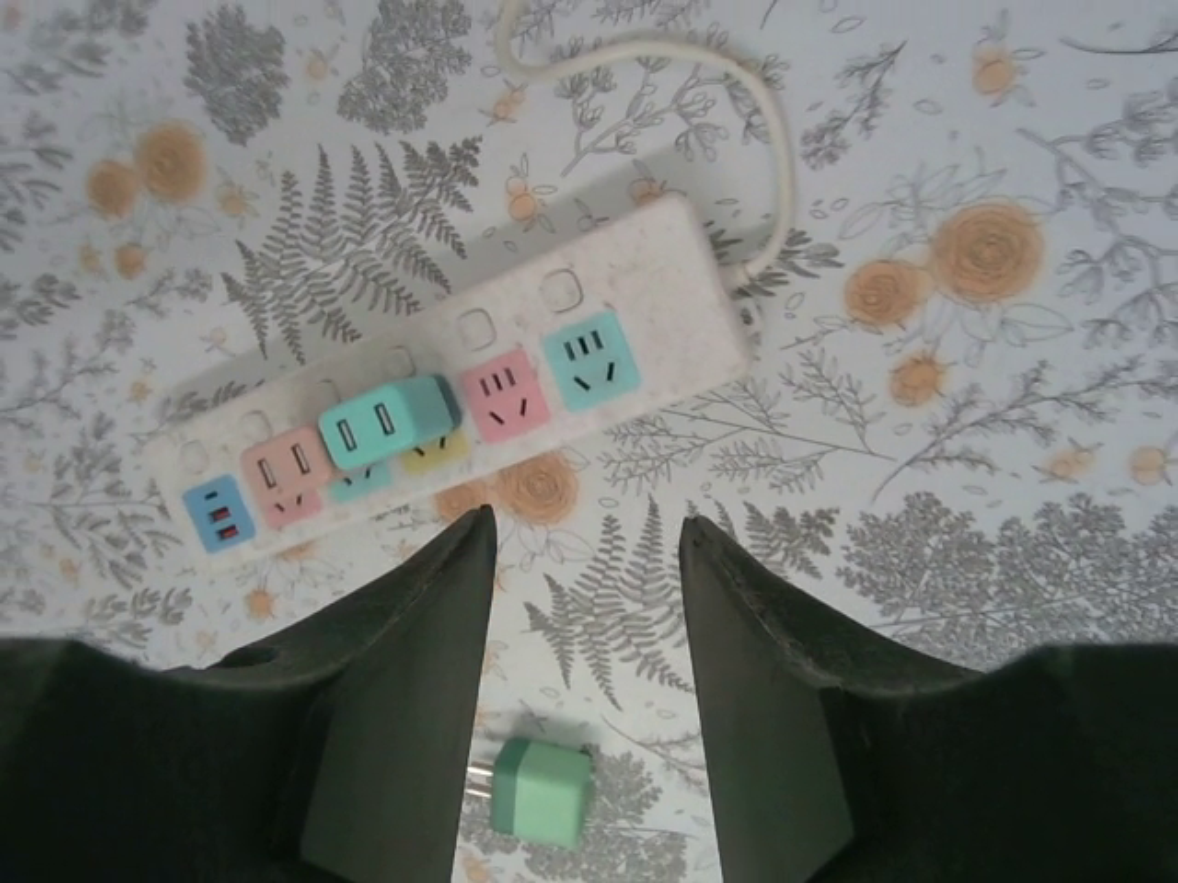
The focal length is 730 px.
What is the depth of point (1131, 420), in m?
0.283
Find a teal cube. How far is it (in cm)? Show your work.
Pixel: (402, 414)
Endpoints: (377, 389), (401, 451)
Size in pixels = √((401 − 377)² + (451 − 389)²) = 66 px
Real size ≈ 2.5 cm
Distance = focal length × real size / size in pixels = 730 × 2.5 / 66 = 27.7 cm
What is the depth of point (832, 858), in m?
0.063
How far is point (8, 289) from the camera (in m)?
0.410
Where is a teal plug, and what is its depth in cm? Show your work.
Pixel: (538, 786)
Endpoints: (517, 837), (537, 742)
Size in pixels = √((537 − 517)² + (837 − 742)²) = 97 px
Real size ≈ 4.6 cm
Distance = focal length × real size / size in pixels = 730 × 4.6 / 97 = 34.6 cm
